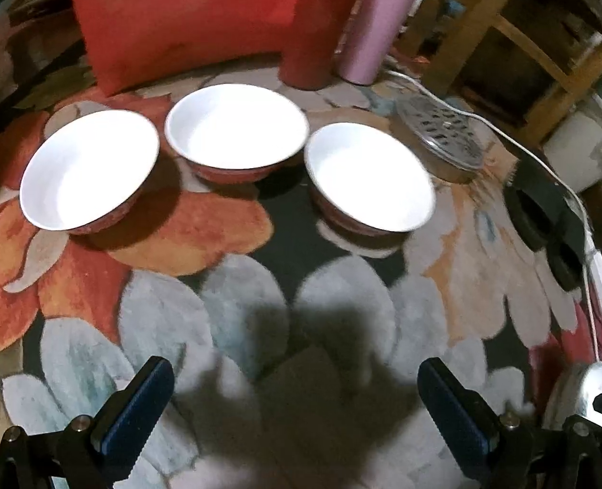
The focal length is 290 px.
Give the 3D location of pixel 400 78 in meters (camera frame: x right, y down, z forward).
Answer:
(0.170, -0.291, 0.428)

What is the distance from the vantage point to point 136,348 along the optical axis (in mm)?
163

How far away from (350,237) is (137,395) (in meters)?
0.202

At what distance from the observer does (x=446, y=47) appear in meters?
0.349

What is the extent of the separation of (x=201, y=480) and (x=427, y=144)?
367mm

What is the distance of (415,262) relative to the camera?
25.1cm

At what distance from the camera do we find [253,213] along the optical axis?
232 mm

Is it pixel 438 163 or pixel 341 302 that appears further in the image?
pixel 438 163

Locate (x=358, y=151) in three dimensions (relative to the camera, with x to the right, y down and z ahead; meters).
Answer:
(0.051, -0.083, 0.250)

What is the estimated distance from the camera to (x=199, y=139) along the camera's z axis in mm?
232

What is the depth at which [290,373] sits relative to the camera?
0.597 feet

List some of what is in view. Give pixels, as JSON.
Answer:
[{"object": "red cushion", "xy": [184, 10]}]

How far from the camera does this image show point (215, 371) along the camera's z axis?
0.170 meters

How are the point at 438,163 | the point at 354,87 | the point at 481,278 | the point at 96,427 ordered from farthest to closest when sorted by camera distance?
the point at 354,87, the point at 438,163, the point at 481,278, the point at 96,427

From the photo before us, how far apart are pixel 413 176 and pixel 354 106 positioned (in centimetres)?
16.0

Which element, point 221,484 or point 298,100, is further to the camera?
point 298,100

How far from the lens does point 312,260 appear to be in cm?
22.5

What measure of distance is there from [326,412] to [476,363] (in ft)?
0.499
